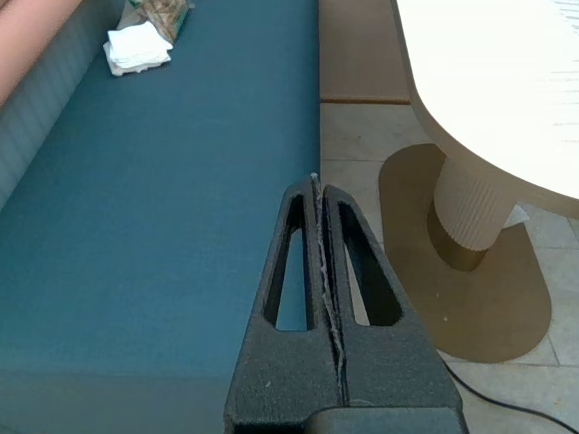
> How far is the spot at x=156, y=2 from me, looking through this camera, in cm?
about 106.4 cm
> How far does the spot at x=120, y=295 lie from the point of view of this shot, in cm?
about 64.2 cm
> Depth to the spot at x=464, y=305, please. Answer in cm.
about 115.9 cm
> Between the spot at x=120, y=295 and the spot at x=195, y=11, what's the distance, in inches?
about 35.7 in
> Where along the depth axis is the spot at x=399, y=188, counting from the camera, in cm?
about 143.4 cm
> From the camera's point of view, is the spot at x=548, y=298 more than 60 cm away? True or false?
true
